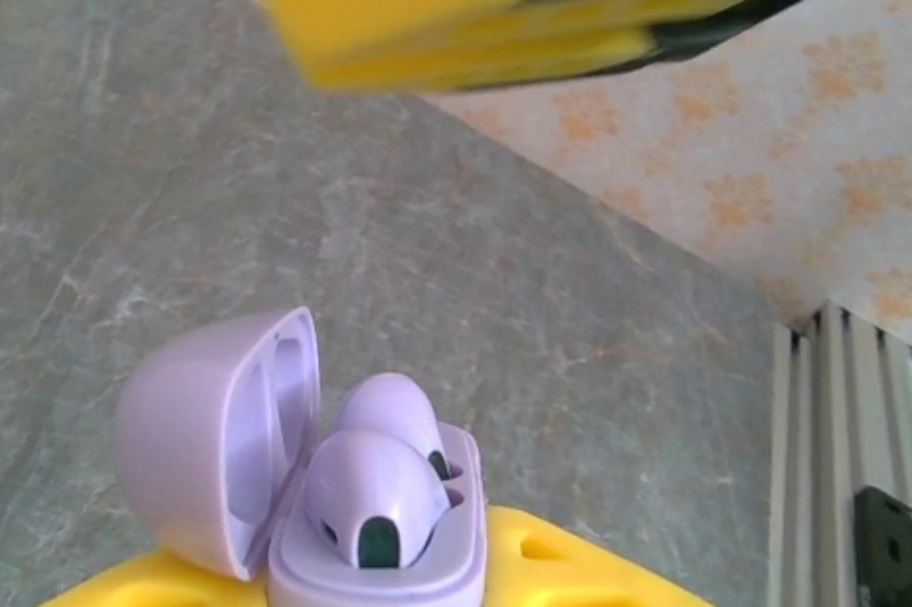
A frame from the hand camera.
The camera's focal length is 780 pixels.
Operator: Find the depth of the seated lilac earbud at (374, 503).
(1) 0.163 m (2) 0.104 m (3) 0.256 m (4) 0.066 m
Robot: (4)
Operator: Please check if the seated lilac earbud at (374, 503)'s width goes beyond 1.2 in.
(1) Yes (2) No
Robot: (2)
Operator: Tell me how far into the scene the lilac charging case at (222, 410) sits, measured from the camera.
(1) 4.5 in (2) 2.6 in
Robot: (2)
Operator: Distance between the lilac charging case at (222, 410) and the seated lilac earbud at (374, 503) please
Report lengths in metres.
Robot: 0.015 m
